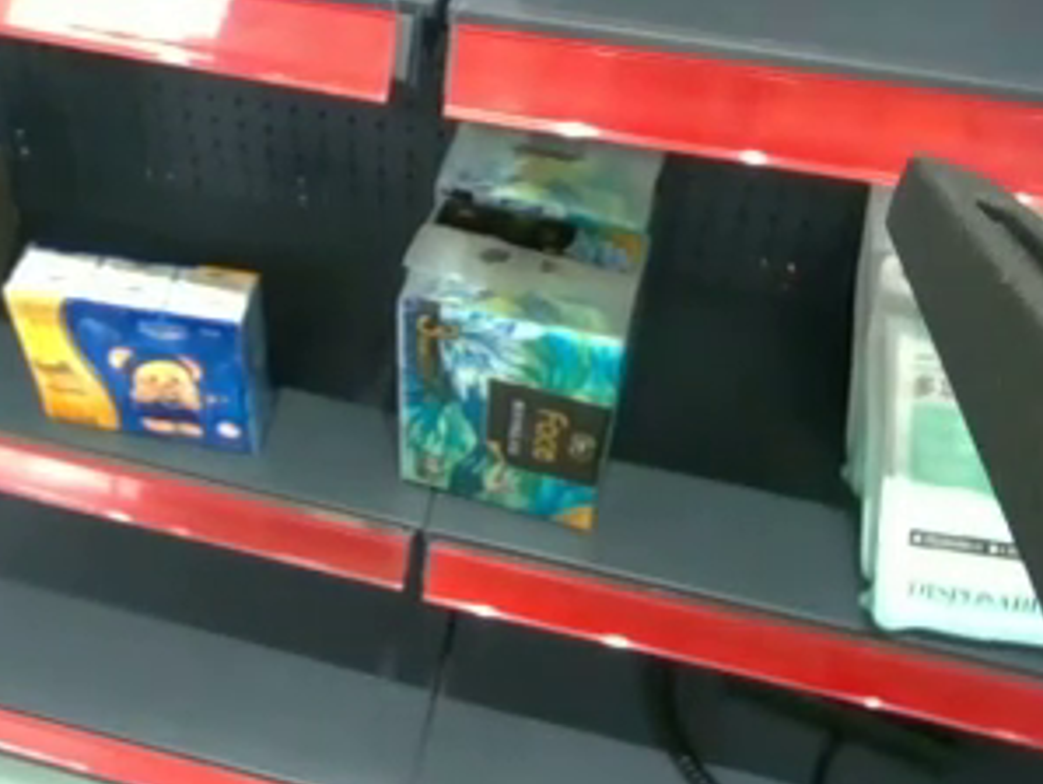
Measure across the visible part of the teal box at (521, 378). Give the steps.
Real span ≈ 13.1 cm
Edge pixels: (400, 351), (618, 401)
Span in the image = √((618 − 400)² + (401 − 351)²) = 224 px
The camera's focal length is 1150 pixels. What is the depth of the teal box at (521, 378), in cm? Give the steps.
Depth = focal length × real span ÷ span in the image = 1150 × 13.1 ÷ 224 = 67.3 cm
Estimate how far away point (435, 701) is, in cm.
104.4
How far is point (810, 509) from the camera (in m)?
0.785
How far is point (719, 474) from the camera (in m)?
0.806
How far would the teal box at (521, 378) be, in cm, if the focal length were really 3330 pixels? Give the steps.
Depth = focal length × real span ÷ span in the image = 3330 × 13.1 ÷ 224 = 194.7 cm
